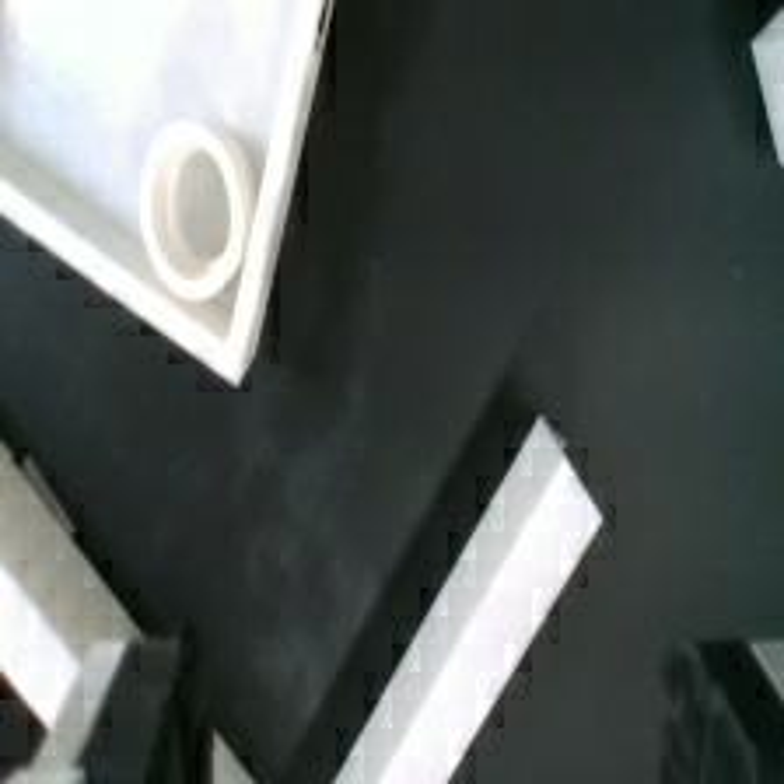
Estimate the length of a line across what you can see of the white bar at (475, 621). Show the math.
Actual size: about 3.6 cm
Edge pixels: (438, 600), (523, 649)
Apparent size = sqrt((523 - 438)^2 + (649 - 600)^2) = 98 px
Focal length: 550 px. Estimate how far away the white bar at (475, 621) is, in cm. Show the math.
Distance from the camera = focal length * actual size / apparent size = 550 * 3.6 / 98 = 20.2 cm
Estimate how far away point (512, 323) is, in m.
0.219
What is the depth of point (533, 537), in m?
0.197
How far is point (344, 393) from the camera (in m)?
0.219
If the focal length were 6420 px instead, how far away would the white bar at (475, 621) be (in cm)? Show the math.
Distance from the camera = focal length * actual size / apparent size = 6420 * 3.6 / 98 = 235.8 cm
